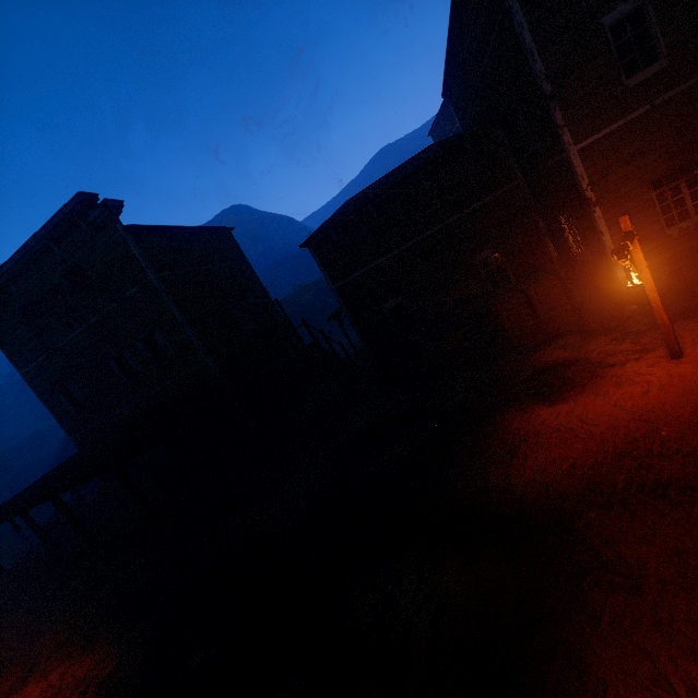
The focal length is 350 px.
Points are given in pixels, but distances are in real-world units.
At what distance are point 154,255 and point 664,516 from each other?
17.2 m

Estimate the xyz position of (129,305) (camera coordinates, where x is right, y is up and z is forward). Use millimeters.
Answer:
(-9303, 1848, 14864)

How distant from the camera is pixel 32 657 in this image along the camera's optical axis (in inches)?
413

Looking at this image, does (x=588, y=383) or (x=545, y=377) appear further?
(x=545, y=377)

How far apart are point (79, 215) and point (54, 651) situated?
14728 mm

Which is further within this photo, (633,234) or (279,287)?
(279,287)

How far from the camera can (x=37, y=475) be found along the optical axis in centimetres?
4307

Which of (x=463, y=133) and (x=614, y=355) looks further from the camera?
(x=463, y=133)

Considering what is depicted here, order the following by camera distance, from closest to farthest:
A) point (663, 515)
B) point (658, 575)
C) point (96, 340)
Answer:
point (658, 575) < point (663, 515) < point (96, 340)

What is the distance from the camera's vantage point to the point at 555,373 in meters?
9.68

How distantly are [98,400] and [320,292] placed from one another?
29.4 metres

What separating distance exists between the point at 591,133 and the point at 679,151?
215 centimetres

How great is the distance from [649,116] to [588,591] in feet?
35.6

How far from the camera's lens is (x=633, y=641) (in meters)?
3.92

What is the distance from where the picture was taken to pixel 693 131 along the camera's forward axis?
8.65 m

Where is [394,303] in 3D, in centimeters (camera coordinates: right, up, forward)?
(191, 189, 1443)

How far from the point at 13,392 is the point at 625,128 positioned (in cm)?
8991

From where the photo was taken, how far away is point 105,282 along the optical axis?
14.8m

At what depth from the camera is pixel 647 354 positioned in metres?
8.33

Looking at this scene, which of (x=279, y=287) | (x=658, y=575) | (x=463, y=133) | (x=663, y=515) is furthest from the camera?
(x=279, y=287)

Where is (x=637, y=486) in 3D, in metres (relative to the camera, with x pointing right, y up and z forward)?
(4.58, -2.19, 5.53)

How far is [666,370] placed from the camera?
7.49 m

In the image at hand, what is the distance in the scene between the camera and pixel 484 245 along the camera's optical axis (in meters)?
13.1
